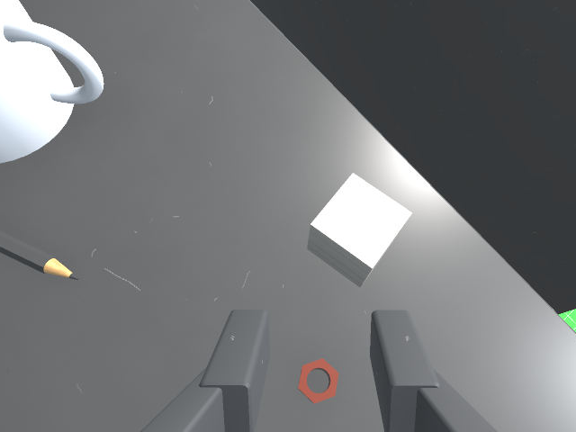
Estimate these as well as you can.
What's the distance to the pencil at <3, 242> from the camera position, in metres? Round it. 0.25 m
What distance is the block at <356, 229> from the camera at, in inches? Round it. 9 in
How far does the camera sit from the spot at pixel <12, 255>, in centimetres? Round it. 25 cm
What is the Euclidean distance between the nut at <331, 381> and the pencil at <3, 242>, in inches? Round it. 8 in
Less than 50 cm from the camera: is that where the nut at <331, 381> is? yes
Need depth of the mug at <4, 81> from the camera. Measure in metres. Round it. 0.24 m
